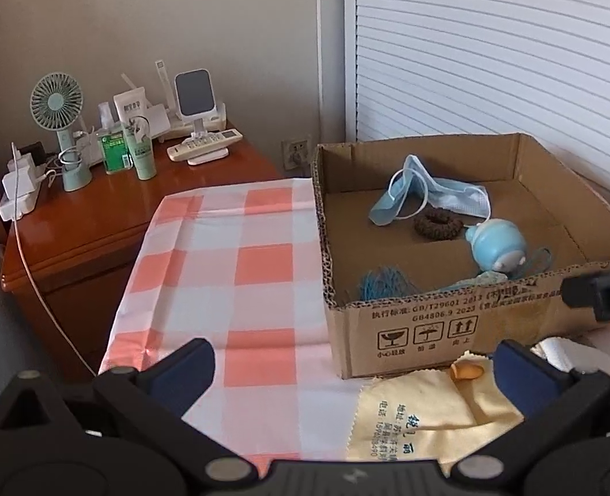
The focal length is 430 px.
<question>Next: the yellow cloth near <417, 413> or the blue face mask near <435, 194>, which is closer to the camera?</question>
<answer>the yellow cloth</answer>
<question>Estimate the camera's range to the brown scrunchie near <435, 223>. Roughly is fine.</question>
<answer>around 39cm</answer>
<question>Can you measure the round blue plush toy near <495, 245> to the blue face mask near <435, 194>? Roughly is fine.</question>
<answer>around 12cm</answer>
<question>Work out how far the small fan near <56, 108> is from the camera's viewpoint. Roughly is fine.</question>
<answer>around 63cm</answer>
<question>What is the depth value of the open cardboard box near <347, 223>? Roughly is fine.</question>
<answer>around 43cm</answer>
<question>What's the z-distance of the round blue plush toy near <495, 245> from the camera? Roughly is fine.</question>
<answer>around 32cm</answer>
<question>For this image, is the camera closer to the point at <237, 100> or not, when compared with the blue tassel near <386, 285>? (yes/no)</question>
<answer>no</answer>
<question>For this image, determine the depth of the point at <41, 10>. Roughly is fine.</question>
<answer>around 66cm</answer>
